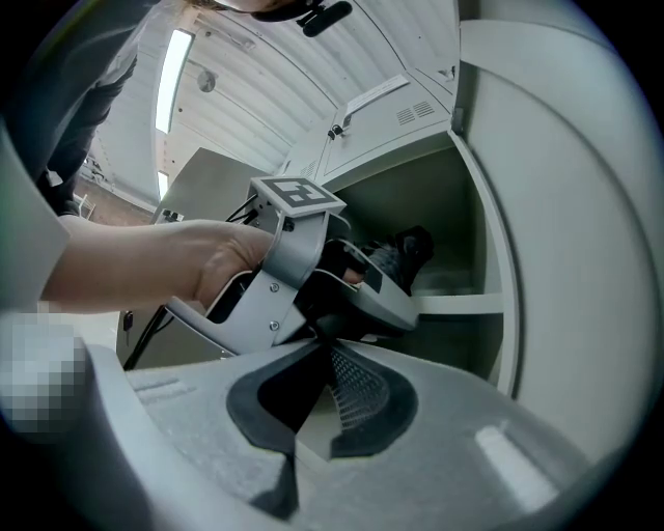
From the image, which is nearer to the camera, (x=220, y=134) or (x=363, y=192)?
(x=363, y=192)

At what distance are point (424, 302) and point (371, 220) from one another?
0.307 m

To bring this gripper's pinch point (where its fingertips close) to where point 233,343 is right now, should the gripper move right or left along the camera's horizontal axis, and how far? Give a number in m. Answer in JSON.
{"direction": "left", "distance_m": 0.055}

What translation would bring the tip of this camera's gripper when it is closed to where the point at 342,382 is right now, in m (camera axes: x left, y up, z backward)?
(-0.012, -0.008, 0.039)

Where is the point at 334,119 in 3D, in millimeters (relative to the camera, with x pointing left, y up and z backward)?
(-9, 498, -434)

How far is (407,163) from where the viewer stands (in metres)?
0.231

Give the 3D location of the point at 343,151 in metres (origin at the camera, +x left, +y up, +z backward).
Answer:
(-0.026, 0.239, -0.297)

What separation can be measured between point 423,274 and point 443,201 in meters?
0.266

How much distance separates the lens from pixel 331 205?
0.435 feet

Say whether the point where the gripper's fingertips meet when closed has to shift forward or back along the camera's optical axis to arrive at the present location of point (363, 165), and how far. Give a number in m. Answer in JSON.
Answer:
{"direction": "forward", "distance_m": 0.134}

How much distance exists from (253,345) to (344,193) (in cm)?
32.4

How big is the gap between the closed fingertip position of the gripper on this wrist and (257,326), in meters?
0.045

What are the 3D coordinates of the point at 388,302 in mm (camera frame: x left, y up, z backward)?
(-46, -33, -123)

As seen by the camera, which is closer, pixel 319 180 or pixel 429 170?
pixel 429 170

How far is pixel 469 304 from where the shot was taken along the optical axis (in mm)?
130

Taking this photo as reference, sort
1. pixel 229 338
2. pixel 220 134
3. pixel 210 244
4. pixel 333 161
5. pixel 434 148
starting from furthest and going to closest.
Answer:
1. pixel 220 134
2. pixel 333 161
3. pixel 434 148
4. pixel 210 244
5. pixel 229 338

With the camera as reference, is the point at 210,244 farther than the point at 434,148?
No

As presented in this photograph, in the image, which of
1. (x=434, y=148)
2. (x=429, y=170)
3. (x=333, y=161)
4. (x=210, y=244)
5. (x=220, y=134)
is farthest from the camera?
(x=220, y=134)

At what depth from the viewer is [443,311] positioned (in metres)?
0.145

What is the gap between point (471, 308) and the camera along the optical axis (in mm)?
127

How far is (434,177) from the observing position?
9.82 inches

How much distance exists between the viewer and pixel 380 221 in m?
0.420

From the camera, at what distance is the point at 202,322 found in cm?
8.0

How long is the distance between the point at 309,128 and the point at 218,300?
6.510ft

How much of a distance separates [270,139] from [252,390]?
2247 mm

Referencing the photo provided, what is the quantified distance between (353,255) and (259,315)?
8.4cm

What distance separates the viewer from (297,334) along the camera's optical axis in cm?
10.3
